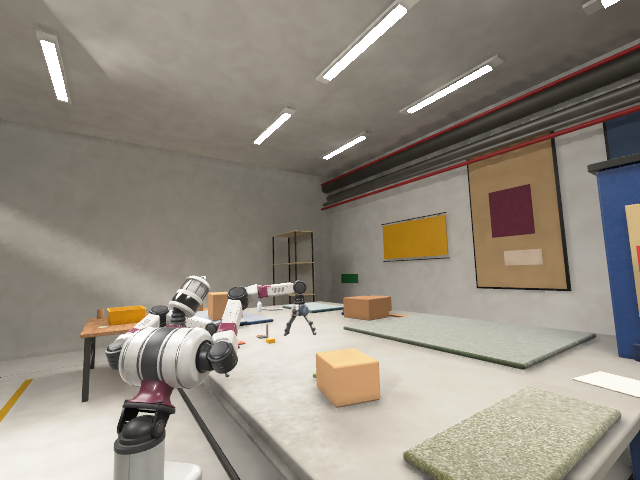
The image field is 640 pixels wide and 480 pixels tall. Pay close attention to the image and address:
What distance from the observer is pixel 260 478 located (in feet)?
6.646

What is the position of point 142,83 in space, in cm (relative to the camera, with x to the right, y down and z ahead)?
(-263.4, -232.2, 453.1)

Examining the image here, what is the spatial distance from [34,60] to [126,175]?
104.48 inches

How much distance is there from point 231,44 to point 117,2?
3.893 ft

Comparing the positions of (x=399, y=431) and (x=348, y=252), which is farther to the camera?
(x=348, y=252)

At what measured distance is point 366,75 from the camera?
449.5 centimetres

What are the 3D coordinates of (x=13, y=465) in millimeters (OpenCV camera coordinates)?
(-2254, 1658, 2245)

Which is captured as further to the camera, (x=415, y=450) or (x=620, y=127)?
(x=620, y=127)

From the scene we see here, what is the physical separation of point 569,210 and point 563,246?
0.530m

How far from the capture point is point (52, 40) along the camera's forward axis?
3.599m

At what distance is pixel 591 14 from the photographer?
351.0 cm

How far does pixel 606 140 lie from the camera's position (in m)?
4.110

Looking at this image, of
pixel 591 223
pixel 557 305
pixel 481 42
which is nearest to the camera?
pixel 481 42

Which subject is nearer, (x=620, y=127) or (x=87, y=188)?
(x=620, y=127)

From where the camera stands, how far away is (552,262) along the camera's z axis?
4551 mm

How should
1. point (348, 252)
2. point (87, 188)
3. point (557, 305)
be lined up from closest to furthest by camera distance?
point (557, 305) < point (87, 188) < point (348, 252)

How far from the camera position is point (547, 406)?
1.173 m

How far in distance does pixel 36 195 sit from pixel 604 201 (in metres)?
7.924

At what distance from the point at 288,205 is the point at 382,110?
391.0 centimetres

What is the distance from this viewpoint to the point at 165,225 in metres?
6.753

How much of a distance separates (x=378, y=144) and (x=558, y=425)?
21.696 feet

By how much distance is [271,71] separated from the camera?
14.253ft

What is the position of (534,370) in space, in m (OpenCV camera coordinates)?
(1.179, 0.717, 1.678)
